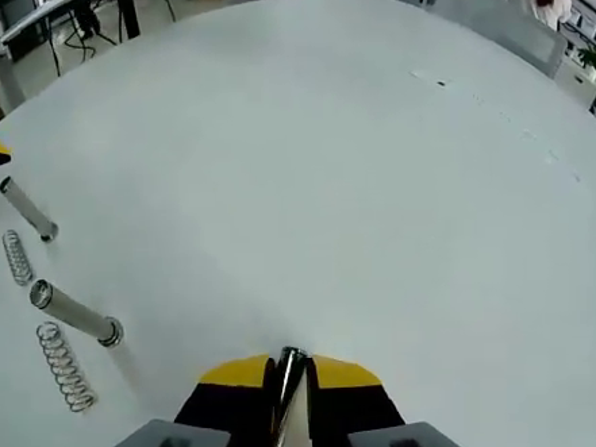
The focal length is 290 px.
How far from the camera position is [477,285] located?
14.6 cm

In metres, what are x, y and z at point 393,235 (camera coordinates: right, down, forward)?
(0.057, 0.007, 0.164)

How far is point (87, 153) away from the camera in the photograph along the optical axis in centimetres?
20.1

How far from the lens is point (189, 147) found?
0.661ft

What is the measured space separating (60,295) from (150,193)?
0.344ft

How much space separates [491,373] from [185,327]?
0.543ft

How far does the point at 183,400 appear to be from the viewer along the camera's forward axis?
105mm

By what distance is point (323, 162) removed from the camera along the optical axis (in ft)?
0.646

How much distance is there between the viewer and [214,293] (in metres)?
0.137

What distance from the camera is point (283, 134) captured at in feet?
0.701

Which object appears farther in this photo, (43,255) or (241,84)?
(241,84)

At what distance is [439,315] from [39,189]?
317 millimetres

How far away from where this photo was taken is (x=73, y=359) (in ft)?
0.347

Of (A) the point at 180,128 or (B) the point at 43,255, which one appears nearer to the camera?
(B) the point at 43,255

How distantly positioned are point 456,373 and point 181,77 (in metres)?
0.359

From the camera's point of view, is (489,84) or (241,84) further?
(489,84)

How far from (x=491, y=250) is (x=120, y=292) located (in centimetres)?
23.1

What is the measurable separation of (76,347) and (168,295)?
0.066 m

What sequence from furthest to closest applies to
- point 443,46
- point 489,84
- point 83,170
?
point 443,46 → point 489,84 → point 83,170

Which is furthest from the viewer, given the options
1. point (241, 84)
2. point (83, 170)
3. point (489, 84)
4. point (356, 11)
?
point (356, 11)

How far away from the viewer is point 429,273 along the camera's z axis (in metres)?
0.150

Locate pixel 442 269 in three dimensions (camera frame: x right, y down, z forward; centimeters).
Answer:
(8.5, 2.6, 15.2)

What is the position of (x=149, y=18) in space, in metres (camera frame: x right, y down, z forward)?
(-1.695, -2.472, 2.398)
